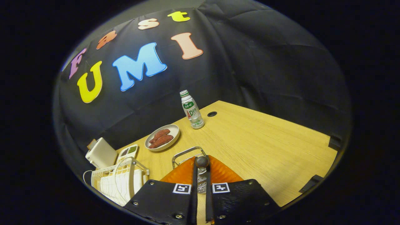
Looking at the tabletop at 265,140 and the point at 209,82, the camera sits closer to the tabletop at 265,140.
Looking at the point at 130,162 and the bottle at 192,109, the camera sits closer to the point at 130,162.
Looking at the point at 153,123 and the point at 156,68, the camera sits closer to the point at 156,68.
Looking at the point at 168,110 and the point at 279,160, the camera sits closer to the point at 279,160.
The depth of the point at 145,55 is 478mm.
